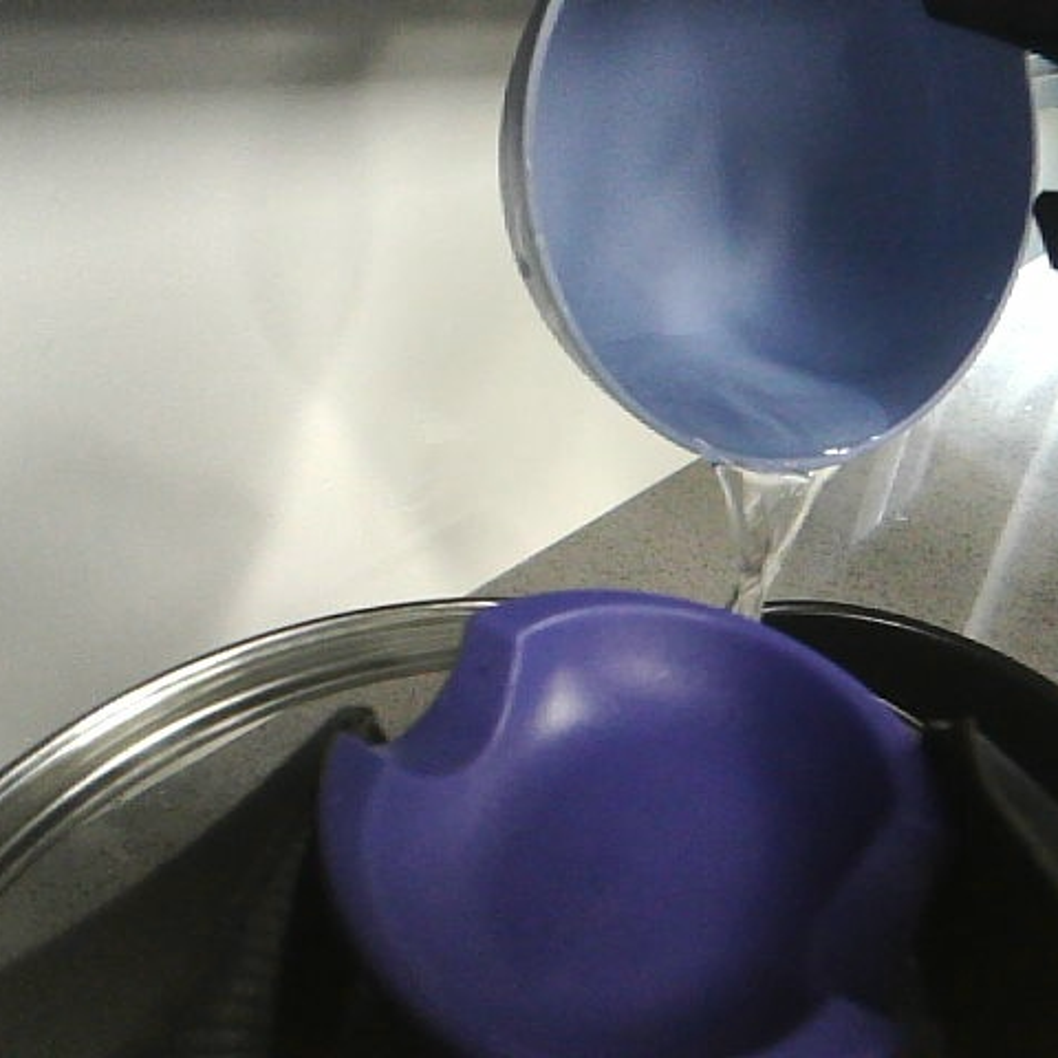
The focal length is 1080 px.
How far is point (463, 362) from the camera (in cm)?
46.8
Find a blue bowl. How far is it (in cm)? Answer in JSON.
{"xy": [651, 836], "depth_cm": 9.7}
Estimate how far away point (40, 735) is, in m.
0.376
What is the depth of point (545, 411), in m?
0.537
